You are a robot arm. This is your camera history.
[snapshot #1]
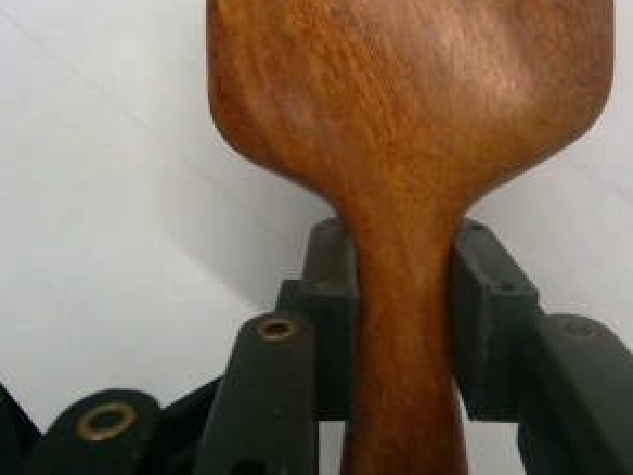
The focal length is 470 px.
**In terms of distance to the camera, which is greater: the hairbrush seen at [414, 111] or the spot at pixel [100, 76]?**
spot at pixel [100, 76]

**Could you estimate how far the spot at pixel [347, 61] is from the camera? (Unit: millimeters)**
80

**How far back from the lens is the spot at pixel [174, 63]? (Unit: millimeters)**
226

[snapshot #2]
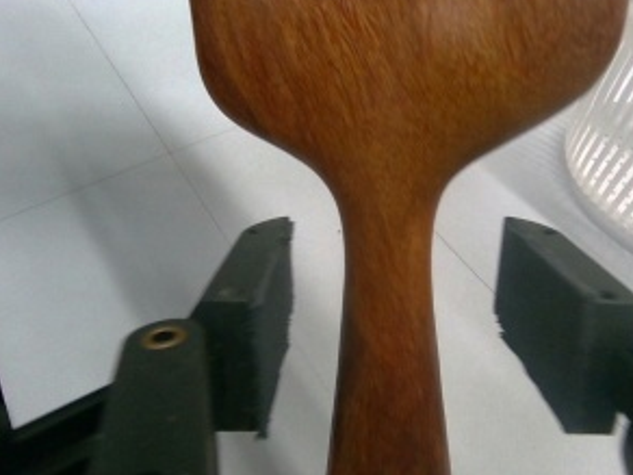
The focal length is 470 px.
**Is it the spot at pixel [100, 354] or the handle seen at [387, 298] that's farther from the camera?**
spot at pixel [100, 354]

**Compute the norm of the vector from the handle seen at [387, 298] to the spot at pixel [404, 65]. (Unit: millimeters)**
41

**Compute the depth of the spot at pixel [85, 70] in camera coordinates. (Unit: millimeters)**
321

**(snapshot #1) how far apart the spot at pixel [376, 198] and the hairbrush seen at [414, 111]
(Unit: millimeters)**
17

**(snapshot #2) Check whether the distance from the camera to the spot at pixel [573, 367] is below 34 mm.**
Nope

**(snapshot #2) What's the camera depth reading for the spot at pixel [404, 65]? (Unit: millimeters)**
80

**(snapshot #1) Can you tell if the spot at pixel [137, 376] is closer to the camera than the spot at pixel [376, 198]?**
Nope

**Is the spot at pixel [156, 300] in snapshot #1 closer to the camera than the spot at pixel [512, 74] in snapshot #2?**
Nope

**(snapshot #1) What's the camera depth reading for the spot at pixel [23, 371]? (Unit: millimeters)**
186

